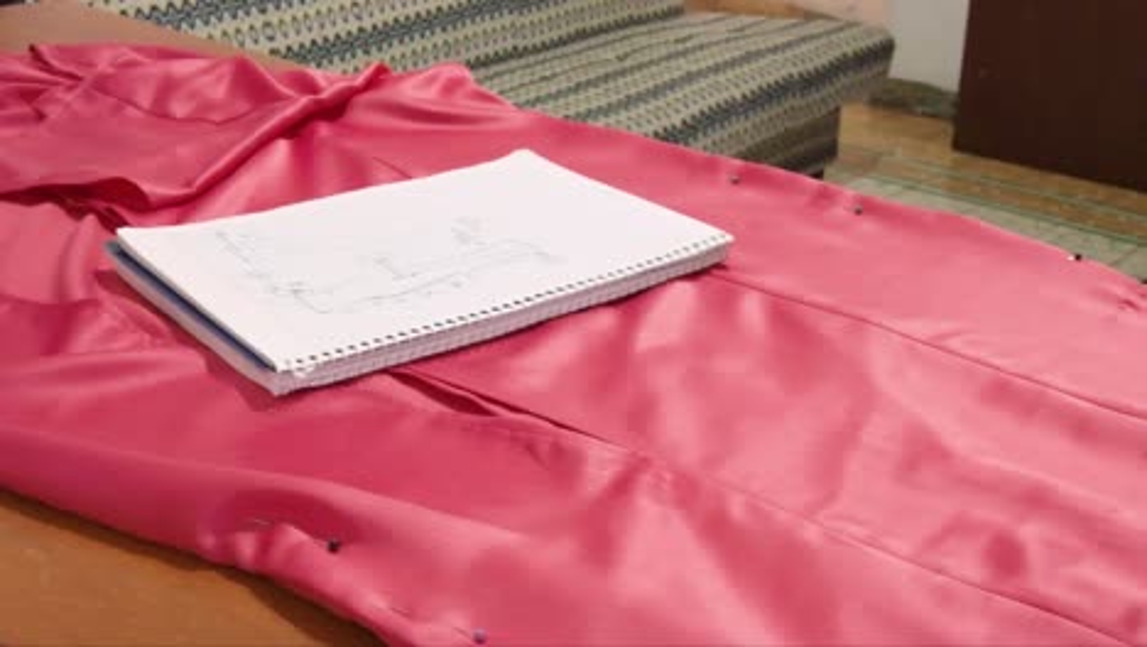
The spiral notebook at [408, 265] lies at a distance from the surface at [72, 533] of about 26 cm.
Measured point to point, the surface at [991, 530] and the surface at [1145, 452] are 11 cm apart.
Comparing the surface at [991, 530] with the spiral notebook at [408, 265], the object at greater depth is the spiral notebook at [408, 265].
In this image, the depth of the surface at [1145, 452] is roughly 99 cm.
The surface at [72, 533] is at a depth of 96 cm.
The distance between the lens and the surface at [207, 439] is 99 cm.
